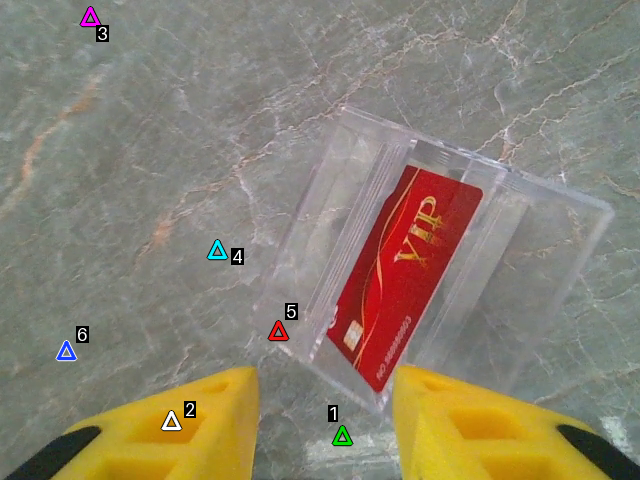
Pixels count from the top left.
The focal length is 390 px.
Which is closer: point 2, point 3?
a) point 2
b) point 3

a)

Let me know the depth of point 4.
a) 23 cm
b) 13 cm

a)

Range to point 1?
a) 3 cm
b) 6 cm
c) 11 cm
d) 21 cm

d)

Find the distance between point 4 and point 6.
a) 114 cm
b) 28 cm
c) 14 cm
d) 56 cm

c)

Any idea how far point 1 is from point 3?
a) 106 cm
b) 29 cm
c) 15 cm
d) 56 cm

b)

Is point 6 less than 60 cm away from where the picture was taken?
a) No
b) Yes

b)

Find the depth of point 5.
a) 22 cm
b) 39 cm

a)

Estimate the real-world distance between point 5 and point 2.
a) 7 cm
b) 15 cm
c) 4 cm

b)

